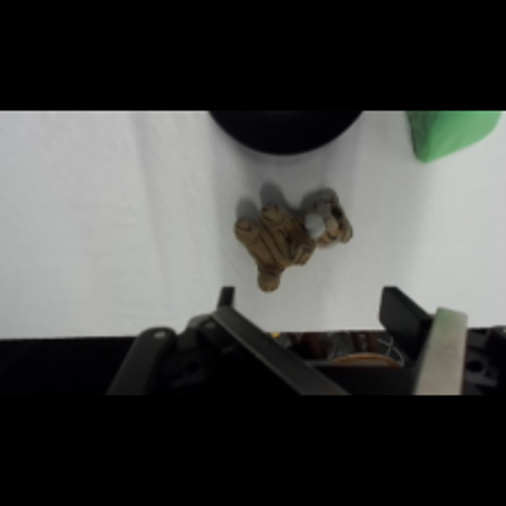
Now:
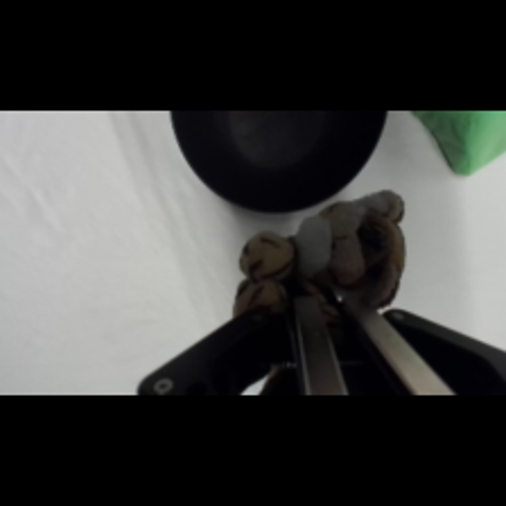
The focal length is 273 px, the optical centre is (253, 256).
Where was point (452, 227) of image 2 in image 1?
[402, 204]
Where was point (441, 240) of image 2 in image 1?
[390, 213]
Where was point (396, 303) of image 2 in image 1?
[342, 257]
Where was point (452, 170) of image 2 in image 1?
[416, 156]
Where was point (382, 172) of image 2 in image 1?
[361, 143]
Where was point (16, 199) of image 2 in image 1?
out of view
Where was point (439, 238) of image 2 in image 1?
[389, 211]
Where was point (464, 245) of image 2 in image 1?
[406, 221]
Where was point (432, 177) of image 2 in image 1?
[399, 158]
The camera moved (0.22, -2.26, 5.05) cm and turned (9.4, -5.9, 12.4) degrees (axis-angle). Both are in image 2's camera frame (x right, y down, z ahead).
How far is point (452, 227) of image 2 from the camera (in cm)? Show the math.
Same point in image 1: (402, 204)
Lens distortion: small
Without the rotation = (402, 204) rotated by (-9.4, 5.9, -12.4) degrees = (425, 213)
Parallax in x = 425 - 452 = -27 px
Pixels from centre = 425 - 253 = 172 px
Depth = (focal length × move right - pixels from centre × move ahead) / parallax = (273 × 0.22 - 172 × 5.05) / (-27) = (60.06 - 868.6) / (-27) = -808.54 / (-27) = 29.9 cm
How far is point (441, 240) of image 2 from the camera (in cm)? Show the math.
Same point in image 1: (390, 213)
Lens distortion: small
Without the rotation = (390, 213) rotated by (-9.4, 5.9, -12.4) degrees = (415, 224)
Parallax in x = 415 - 441 = -26 px
Pixels from centre = 415 - 253 = 162 px
Depth = (focal length × move right - pixels from centre × move ahead) / parallax = (273 × 0.22 - 162 × 5.05) / (-26) = (60.06 - 818.1) / (-26) = -758.04 / (-26) = 29.2 cm
